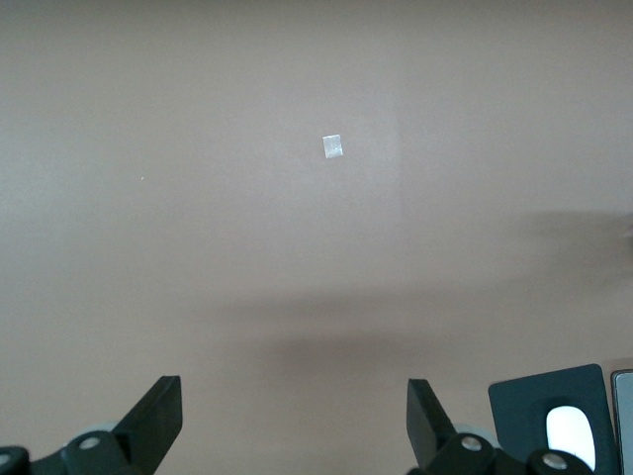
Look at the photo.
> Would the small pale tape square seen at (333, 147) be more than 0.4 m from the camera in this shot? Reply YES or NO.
YES
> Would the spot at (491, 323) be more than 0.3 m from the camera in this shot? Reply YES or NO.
YES
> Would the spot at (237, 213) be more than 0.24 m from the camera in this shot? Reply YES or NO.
YES
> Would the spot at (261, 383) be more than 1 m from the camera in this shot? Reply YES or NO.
NO
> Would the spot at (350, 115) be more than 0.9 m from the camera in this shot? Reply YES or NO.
NO
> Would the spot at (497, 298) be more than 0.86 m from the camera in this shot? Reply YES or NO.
NO
